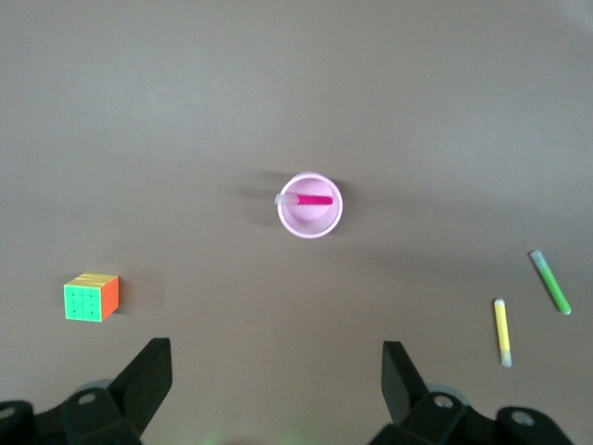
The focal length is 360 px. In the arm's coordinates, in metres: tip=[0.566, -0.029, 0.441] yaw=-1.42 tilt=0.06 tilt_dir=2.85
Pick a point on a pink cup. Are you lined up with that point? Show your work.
Pink cup: at (306, 222)
Where the gripper would land: (298, 235)
Error right in the image ≈ 0.011 m
Error up in the image ≈ 0.006 m
Image right, in the arm's axes = (cos(yaw), sin(yaw)) = (cos(-1.42), sin(-1.42)) = (0.150, -0.989)
Image up, in the arm's axes = (-sin(yaw), cos(yaw)) = (0.989, 0.150)
Move = error right × image right + error up × image up = 0.011 × (0.150, -0.989) + 0.006 × (0.989, 0.150) = (0.008, -0.010) m
New position = tip + move = (0.566, -0.029) + (0.008, -0.010) = (0.574, -0.039) m
Distance to move = √(0.008² + (-0.010)²) = 0.013 m
Lined up (within 0.02 m)? 0.013 < 0.02, so yes
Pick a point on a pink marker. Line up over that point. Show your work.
Pink marker: at (291, 198)
Where the gripper would land: (298, 235)
Error right in the image ≈ -0.008 m
Error up in the image ≈ 0.051 m
Image right, in the arm's axes = (cos(yaw), sin(yaw)) = (cos(-1.42), sin(-1.42)) = (0.150, -0.989)
Image up, in the arm's axes = (-sin(yaw), cos(yaw)) = (0.989, 0.150)
Move = error right × image right + error up × image up = -0.008 × (0.150, -0.989) + 0.051 × (0.989, 0.150) = (0.049, 0.016) m
New position = tip + move = (0.566, -0.029) + (0.049, 0.016) = (0.615, -0.013) m
Distance to move = √(0.049² + 0.016²) = 0.052 m
Lined up already (within 0.02 m)? 0.052 ≥ 0.02, so no
